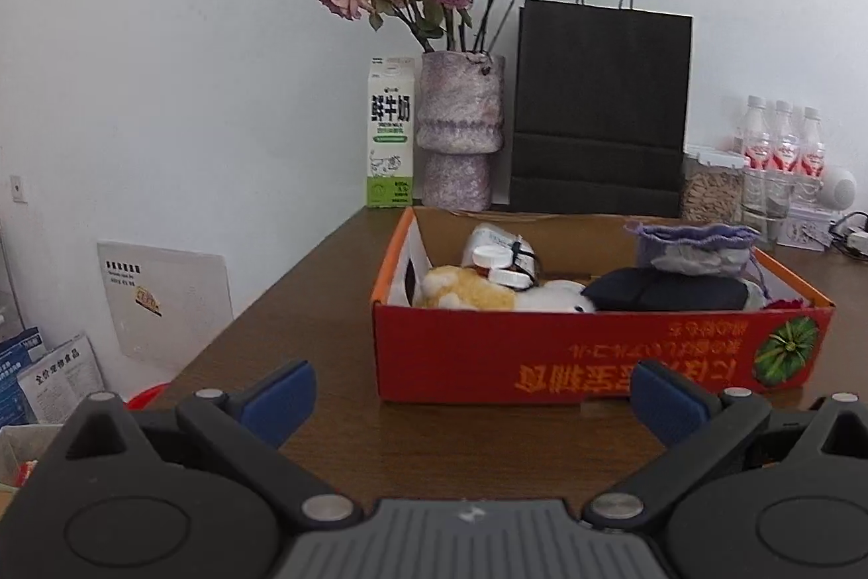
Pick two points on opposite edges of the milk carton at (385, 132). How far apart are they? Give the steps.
Real size ≈ 7.0 cm
Edges: (367, 132), (412, 133)
Apparent size = √((412 - 367)² + (133 - 132)²) = 45 px
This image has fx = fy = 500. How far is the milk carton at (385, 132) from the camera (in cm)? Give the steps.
Distance from the camera = focal length · real size / apparent size = 500 · 7.0 / 45 = 77.8 cm
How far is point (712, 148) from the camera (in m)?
0.785
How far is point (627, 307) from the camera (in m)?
0.370
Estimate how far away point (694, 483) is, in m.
0.064
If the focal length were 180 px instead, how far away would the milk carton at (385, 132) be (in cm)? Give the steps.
Distance from the camera = focal length · real size / apparent size = 180 · 7.0 / 45 = 28.0 cm
